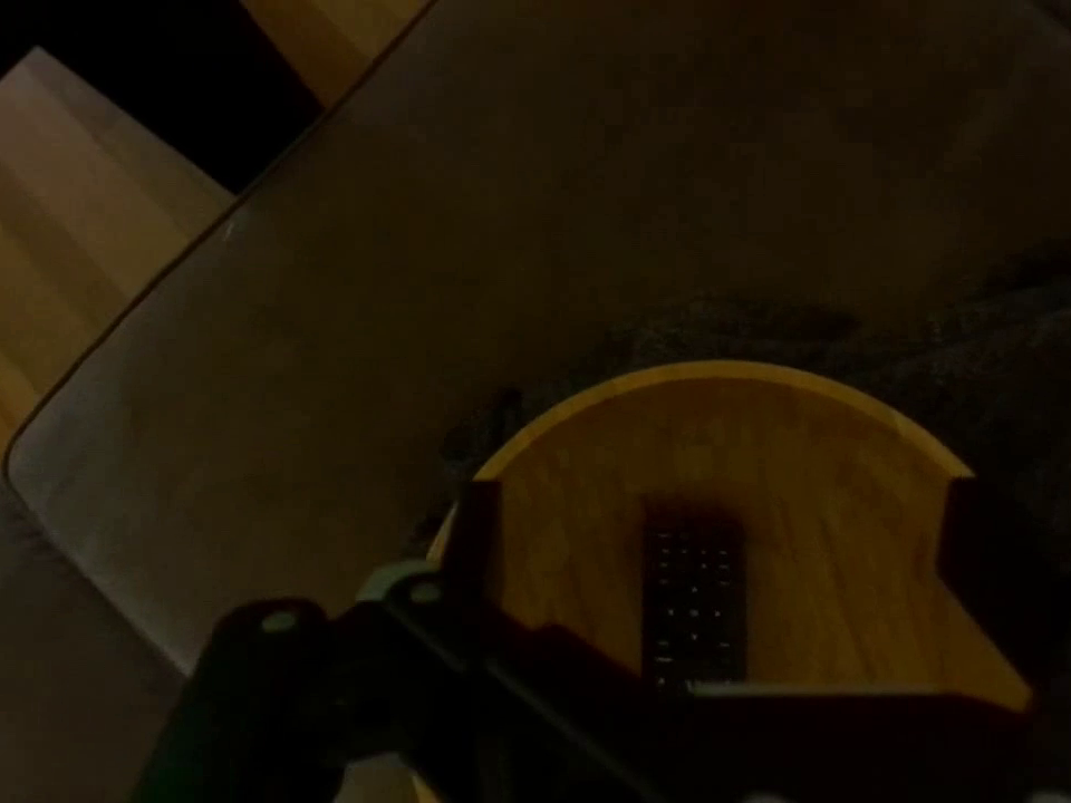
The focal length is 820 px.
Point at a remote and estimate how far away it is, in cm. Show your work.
Position in the image: (694, 590)
Opposite edges: (643, 600), (746, 600)
Size in the image = 746 - 643 = 103 px
Real size ≈ 5.5 cm
Distance = focal length · real size / size in the image = 820 · 5.5 / 103 = 43.8 cm
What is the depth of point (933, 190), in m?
0.56
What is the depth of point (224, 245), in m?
0.59
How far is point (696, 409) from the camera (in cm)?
38.5
